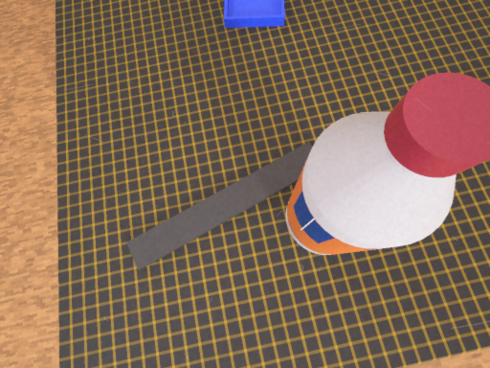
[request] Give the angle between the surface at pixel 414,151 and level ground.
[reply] 90°.
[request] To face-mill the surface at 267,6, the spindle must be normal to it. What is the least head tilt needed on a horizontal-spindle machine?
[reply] 90°.
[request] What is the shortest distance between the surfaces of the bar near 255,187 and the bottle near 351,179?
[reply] 6 mm.
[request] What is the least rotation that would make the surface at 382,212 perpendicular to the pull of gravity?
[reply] 59°.
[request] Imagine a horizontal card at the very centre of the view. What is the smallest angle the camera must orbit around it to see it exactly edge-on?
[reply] 73°.
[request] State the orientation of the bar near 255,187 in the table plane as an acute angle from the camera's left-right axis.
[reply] 29°.
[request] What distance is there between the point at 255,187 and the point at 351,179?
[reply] 149 mm.
